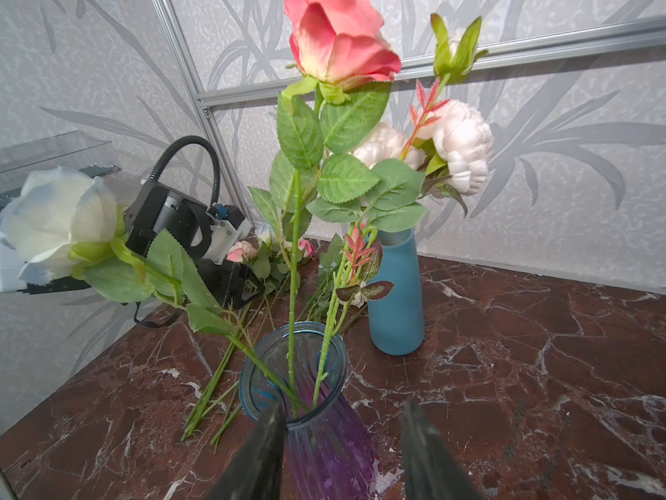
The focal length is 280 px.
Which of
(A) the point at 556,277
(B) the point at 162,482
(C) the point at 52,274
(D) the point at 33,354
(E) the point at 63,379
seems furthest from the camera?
(E) the point at 63,379

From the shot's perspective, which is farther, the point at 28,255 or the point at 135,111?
the point at 135,111

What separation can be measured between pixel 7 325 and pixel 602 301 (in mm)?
1138

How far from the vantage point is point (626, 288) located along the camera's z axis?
510 millimetres

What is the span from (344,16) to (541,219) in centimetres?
58.2

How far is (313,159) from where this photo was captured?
0.22m

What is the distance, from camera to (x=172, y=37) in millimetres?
733

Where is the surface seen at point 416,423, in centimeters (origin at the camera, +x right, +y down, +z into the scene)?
(2.4, 4.6, 7.8)

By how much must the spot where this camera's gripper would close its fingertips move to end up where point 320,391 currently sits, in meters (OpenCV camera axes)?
(-0.014, 0.089, 0.202)

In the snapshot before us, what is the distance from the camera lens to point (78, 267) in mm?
218

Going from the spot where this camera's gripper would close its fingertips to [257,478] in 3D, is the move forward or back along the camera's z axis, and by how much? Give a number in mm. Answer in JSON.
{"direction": "back", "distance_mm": 30}

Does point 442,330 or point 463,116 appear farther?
point 442,330

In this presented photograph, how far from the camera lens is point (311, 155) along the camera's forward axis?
0.22 m

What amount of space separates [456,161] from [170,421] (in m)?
0.57

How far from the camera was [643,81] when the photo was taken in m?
0.40

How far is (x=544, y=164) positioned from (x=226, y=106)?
78.3 cm

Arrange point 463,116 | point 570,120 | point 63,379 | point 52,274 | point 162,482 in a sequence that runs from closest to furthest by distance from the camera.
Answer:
point 463,116
point 52,274
point 162,482
point 570,120
point 63,379

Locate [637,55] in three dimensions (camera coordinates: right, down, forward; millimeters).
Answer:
(434, -259, 392)

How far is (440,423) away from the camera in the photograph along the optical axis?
400mm

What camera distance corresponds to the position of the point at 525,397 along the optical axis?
40.2 centimetres

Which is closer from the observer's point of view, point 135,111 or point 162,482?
point 162,482

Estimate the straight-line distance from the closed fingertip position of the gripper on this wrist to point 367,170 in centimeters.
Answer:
14.3

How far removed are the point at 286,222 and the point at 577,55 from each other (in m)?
0.49

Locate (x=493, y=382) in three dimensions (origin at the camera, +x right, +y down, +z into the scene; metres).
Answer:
(0.249, 0.192, 0.428)

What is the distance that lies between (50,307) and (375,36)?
0.81 m

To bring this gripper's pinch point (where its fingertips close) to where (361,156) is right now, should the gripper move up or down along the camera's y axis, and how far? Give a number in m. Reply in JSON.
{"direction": "up", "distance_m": 0.111}

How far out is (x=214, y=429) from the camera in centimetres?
45.9
